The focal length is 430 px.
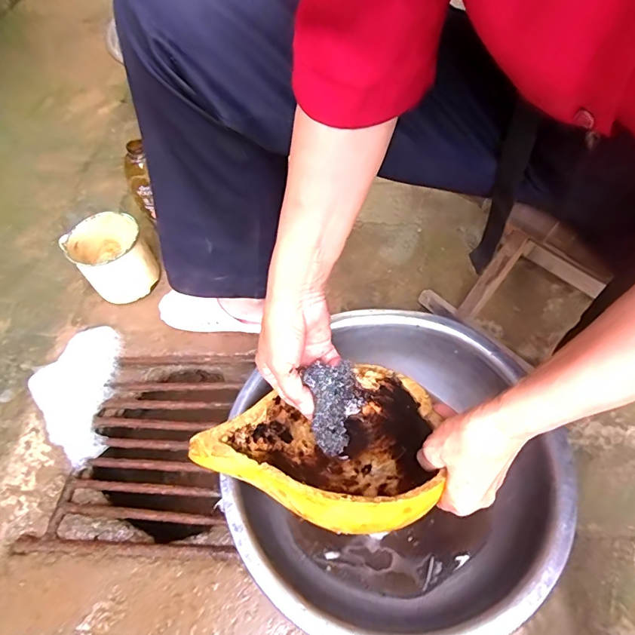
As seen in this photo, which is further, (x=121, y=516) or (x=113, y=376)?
(x=113, y=376)

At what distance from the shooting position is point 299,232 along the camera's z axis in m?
0.364

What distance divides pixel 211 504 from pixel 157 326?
0.963ft

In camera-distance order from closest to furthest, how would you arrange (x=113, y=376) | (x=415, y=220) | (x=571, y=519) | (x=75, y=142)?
(x=571, y=519)
(x=113, y=376)
(x=415, y=220)
(x=75, y=142)

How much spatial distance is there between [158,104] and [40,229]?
0.626 meters

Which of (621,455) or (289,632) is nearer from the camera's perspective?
(289,632)

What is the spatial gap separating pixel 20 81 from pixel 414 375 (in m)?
1.370

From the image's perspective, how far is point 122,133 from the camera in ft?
3.286

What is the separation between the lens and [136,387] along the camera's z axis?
65.4 centimetres

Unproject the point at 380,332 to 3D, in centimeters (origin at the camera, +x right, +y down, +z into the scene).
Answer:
(8.2, 2.0, 56.5)

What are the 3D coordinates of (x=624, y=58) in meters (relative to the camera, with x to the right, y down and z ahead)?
(0.130, -0.110, 0.184)

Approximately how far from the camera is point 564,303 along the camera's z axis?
26.25 inches

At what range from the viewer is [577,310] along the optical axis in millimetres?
656

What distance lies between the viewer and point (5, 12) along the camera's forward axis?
140.4 centimetres

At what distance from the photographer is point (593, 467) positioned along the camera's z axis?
0.537m

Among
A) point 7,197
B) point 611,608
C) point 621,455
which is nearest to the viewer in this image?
point 611,608

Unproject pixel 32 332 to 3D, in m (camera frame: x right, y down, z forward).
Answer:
(-0.465, 0.025, 0.710)

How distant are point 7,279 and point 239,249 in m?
0.535

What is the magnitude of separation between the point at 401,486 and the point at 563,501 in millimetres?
154

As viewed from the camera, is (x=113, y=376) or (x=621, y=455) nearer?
(x=621, y=455)

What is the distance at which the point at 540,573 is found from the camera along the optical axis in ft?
1.285

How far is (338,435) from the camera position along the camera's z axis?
0.438m

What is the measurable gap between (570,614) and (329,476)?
28.8cm
